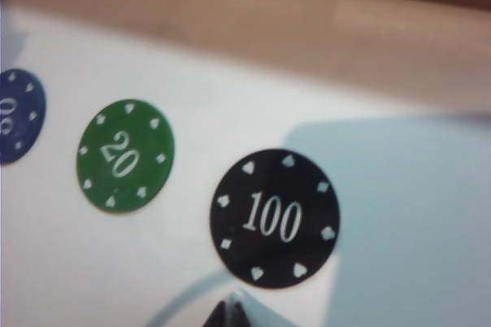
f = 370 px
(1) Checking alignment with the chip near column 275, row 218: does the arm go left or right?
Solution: Right.
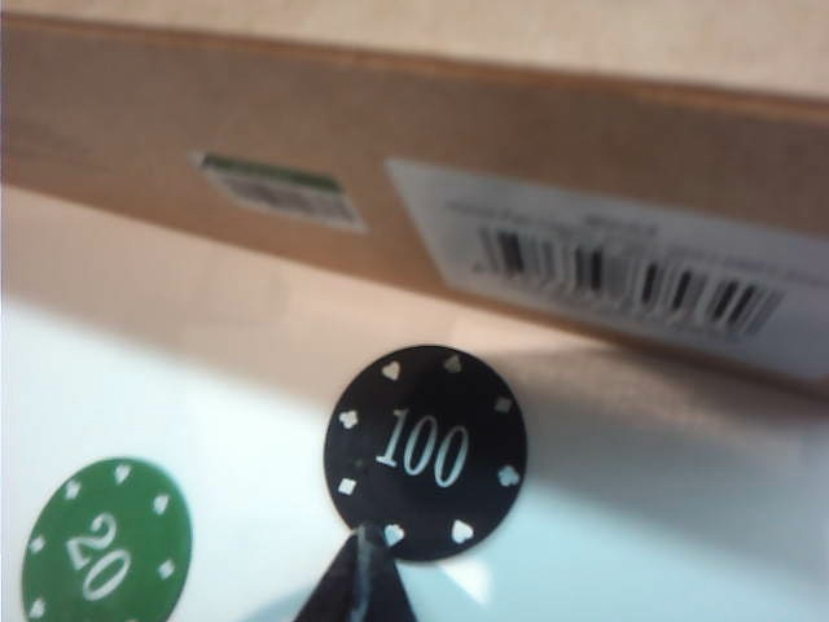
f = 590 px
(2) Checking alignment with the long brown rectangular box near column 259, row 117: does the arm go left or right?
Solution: Left.
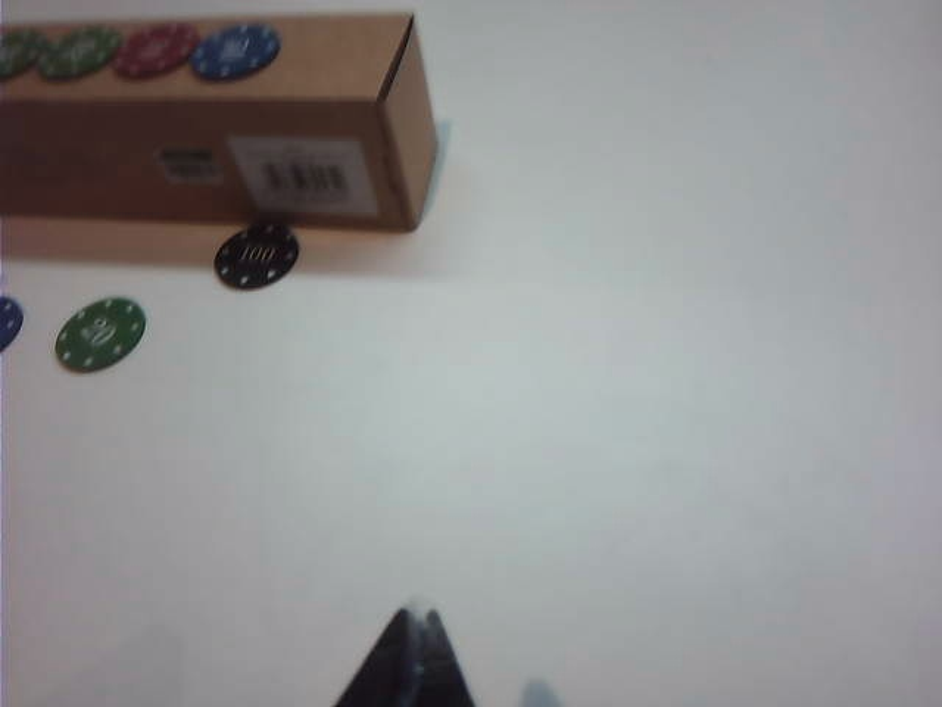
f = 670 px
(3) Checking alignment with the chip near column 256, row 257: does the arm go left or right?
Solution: Left.
